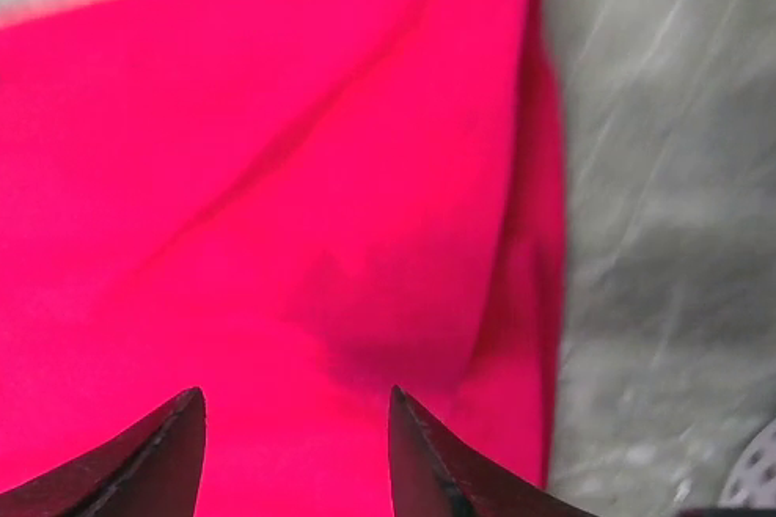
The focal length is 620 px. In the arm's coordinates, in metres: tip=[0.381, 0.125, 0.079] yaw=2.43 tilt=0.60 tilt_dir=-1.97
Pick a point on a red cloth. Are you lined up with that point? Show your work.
Red cloth: at (263, 186)
Spot straight below the gripper: (343, 324)
Offset right in the image ~ -0.028 m
Offset up in the image ~ 0.046 m
Image right, in the arm's axes = (cos(yaw), sin(yaw)) = (cos(2.43), sin(2.43)) = (-0.757, 0.653)
Image up, in the arm's axes = (-sin(yaw), cos(yaw)) = (-0.653, -0.757)
Move = offset right * image right + offset up * image up = -0.028 * (-0.757, 0.653) + 0.046 * (-0.653, -0.757) = (-0.009, -0.053) m
Target = tip + move = (0.381, 0.125) + (-0.009, -0.053) = (0.372, 0.072) m
Distance to move = sqrt((-0.009)**2 + (-0.053)**2) = 0.054 m
Lined up (within 0.02 m)? 0.054 >= 0.02, so no
